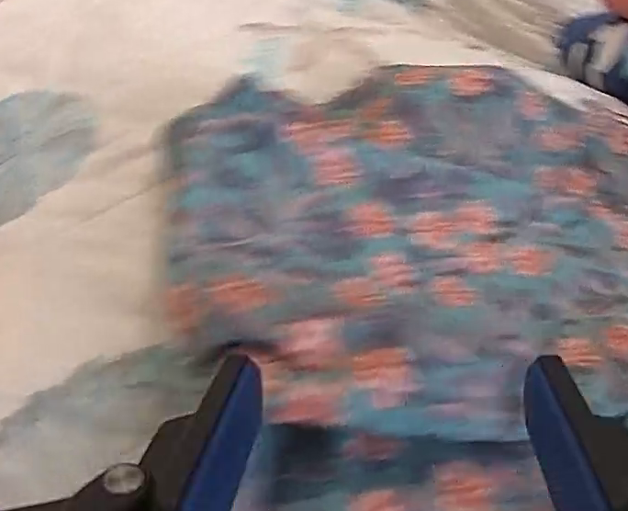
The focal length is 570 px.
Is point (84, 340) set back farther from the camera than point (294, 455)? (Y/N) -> Y
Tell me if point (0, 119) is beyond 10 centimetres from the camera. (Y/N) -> Y
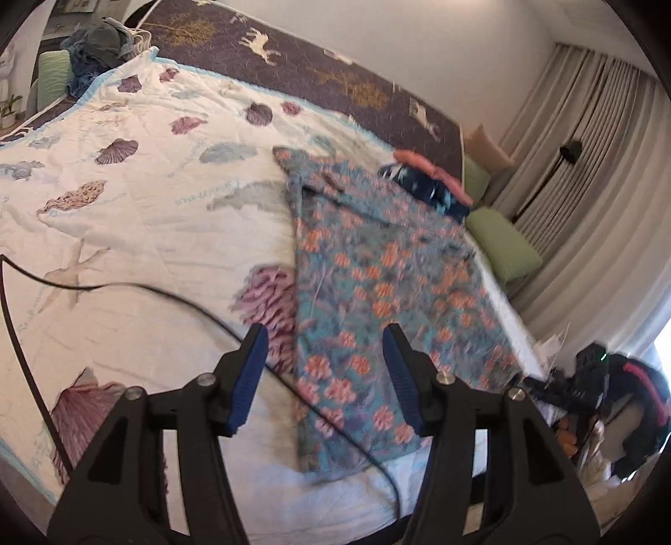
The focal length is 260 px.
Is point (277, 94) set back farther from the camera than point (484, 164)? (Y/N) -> N
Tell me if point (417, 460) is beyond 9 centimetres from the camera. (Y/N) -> Y
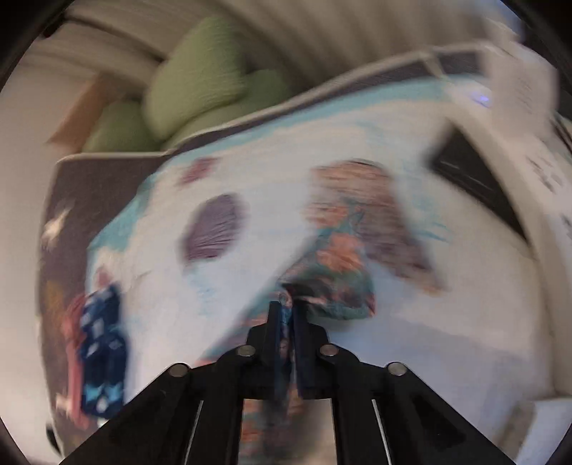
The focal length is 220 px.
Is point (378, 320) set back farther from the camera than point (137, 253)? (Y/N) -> N
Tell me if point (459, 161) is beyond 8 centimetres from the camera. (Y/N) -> Y
